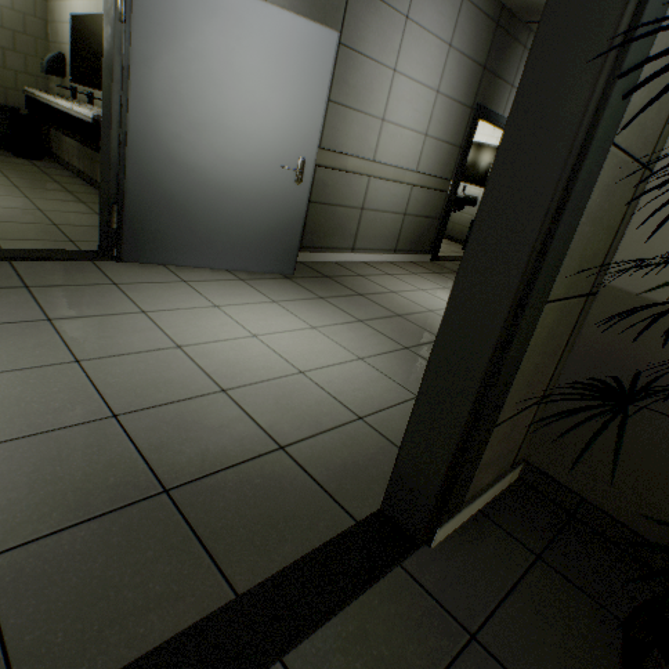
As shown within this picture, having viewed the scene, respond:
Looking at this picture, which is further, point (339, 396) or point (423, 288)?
point (423, 288)

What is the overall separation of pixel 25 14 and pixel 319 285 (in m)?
6.12

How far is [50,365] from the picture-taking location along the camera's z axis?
7.15 feet

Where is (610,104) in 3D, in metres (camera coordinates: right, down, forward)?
(0.69, -0.57, 1.04)

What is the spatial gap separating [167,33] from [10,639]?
11.0ft

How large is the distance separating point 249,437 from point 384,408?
0.79 metres

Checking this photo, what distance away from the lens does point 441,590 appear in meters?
1.46

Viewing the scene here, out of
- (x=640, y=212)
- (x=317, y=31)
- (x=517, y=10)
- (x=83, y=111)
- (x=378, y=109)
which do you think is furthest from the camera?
(x=517, y=10)

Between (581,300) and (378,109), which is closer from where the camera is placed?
(581,300)

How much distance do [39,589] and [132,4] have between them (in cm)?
331

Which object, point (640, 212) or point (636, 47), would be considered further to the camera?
point (640, 212)

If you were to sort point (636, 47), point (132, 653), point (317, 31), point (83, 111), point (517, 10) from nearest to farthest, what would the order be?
point (636, 47) < point (132, 653) < point (317, 31) < point (83, 111) < point (517, 10)

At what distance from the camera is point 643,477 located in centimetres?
171

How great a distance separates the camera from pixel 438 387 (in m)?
1.43

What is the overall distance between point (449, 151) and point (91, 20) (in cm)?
459

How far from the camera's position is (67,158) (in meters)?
6.71

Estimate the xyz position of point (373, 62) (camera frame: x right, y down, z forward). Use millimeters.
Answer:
(410, -2739, 4395)

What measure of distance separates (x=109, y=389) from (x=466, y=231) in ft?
26.1

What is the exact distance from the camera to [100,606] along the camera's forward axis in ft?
4.05

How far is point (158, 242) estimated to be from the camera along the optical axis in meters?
3.61

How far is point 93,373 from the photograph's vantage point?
2186 mm

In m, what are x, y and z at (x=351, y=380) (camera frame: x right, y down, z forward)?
(0.11, 0.27, 2.65)

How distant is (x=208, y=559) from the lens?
1414 millimetres
